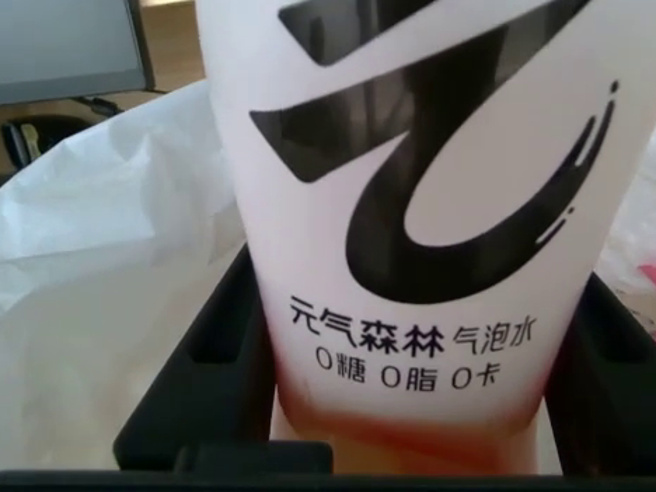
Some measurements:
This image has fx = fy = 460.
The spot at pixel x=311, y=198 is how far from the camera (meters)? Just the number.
0.063
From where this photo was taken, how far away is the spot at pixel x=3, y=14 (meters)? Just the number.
0.384
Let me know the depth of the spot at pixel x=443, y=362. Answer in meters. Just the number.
0.072
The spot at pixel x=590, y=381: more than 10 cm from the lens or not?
No.
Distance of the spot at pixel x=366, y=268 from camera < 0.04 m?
No.
